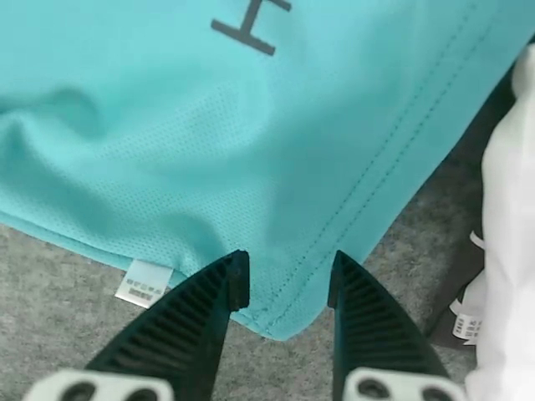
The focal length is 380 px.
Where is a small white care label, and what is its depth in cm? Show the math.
Location: (144, 283)
Edge pixels: (135, 304), (151, 263)
Span in pixels = sqrt((151 - 135)^2 + (304 - 263)^2) = 44 px
Real span: about 1.8 cm
Distance = focal length * real span / span in pixels = 380 * 1.8 / 44 = 15.5 cm
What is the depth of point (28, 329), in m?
0.17
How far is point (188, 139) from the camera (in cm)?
12.5
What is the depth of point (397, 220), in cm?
14.6
